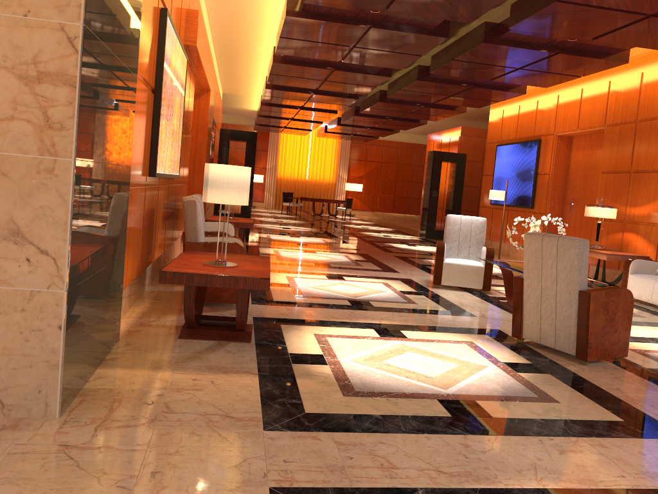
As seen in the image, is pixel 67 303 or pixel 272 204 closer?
pixel 67 303

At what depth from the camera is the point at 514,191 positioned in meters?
12.7

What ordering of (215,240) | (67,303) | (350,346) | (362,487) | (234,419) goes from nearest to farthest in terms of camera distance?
(362,487), (67,303), (234,419), (350,346), (215,240)

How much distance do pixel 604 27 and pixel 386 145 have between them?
833 inches

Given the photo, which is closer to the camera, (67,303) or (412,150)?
(67,303)

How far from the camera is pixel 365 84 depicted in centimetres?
1129

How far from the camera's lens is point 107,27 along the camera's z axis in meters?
2.93

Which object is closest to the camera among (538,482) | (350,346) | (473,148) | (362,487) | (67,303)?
(362,487)

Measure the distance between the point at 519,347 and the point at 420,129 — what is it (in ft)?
71.2

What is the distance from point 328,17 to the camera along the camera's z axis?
7262 mm

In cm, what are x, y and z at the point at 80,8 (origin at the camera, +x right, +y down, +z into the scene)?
(-110, -95, 251)

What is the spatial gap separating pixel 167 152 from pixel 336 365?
9.85 feet

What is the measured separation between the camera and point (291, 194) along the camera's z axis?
935 inches

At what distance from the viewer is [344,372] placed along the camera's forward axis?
3661mm

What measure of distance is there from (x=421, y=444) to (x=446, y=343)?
2.01m

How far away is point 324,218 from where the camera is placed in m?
22.2

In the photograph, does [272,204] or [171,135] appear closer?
[171,135]

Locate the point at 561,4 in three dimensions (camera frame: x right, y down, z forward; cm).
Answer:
(241, -228, 590)

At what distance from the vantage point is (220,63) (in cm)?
1493

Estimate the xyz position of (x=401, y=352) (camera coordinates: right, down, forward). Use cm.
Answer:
(54, 96, 425)

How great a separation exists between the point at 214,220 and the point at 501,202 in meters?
7.43

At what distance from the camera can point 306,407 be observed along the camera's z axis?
303 centimetres

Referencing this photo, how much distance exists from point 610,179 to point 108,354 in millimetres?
8679
